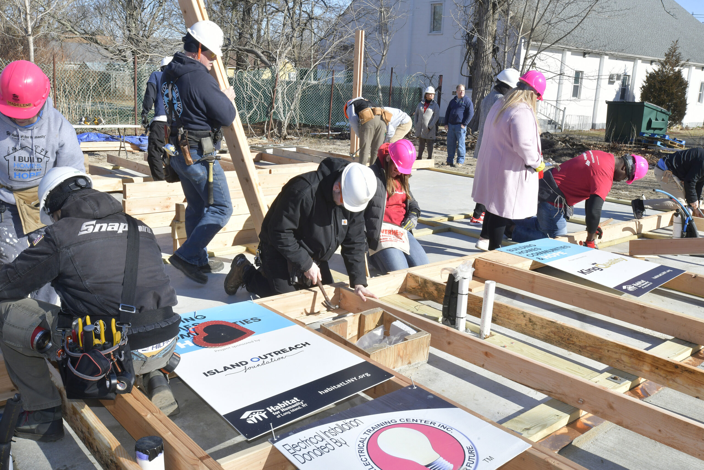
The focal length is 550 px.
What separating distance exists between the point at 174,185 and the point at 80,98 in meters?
10.7

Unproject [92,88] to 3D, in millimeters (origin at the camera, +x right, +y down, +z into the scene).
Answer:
(-6974, -3928, 14688)

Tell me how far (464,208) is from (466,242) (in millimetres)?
1820

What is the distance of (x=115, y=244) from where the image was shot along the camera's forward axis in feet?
7.11

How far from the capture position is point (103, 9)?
2112 cm

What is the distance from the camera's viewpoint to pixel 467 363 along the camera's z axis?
135 inches

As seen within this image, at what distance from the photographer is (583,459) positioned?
8.10 ft

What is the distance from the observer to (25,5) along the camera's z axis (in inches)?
562

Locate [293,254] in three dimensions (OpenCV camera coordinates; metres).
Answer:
(-0.37, 0.12, 3.45)

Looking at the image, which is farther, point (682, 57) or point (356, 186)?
point (682, 57)

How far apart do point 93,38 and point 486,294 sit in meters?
20.5

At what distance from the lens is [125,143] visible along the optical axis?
34.6 feet

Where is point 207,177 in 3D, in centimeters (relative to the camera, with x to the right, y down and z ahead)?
(-113, -45, 427)

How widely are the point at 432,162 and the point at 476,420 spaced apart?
372 inches

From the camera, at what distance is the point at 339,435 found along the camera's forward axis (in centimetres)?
206

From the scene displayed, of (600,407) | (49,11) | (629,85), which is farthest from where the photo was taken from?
(629,85)

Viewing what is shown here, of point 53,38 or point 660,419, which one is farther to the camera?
point 53,38

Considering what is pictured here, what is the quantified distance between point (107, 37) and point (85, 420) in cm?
2088

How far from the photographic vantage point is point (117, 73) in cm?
1509

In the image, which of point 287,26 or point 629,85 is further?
point 629,85

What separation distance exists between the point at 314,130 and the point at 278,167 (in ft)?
38.8

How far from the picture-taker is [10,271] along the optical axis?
2102 mm

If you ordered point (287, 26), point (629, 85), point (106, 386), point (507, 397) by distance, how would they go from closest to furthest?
point (106, 386) → point (507, 397) → point (287, 26) → point (629, 85)
